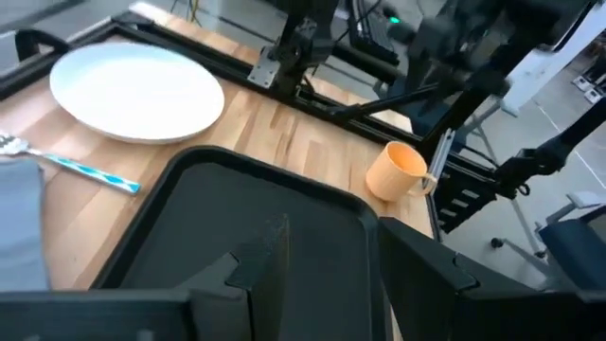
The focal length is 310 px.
As far as I can tell, point (421, 76) is 469 mm from the camera.
The real-world distance between point (383, 314) and point (23, 48) is approximately 719 mm.
The segment joining point (136, 99) and point (421, 76) has a length of 481 mm.
The distance separating point (72, 284) and point (453, 118) is roughly 711 mm.
Of point (136, 99) and point (453, 118), nearest the camera position is point (136, 99).
